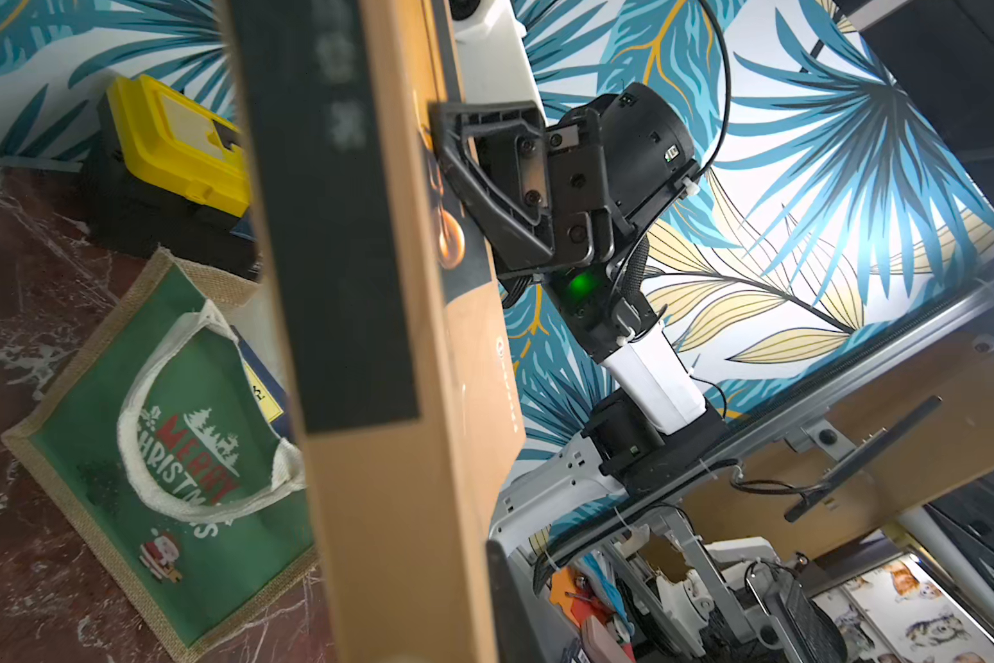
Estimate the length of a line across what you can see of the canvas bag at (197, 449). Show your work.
True size ~ 25.5 cm
Edge pixels: (101, 326), (299, 581)
Size in the image = sqrt((299 - 101)**2 + (581 - 326)**2) = 323 px
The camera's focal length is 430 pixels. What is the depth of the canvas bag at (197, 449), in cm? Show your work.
Depth = focal length * true size / size in the image = 430 * 25.5 / 323 = 33.9 cm
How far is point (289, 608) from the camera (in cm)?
48.2
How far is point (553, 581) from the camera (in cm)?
89.2
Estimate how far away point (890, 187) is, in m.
0.64
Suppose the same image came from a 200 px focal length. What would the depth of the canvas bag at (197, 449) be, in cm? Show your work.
Depth = focal length * true size / size in the image = 200 * 25.5 / 323 = 15.8 cm
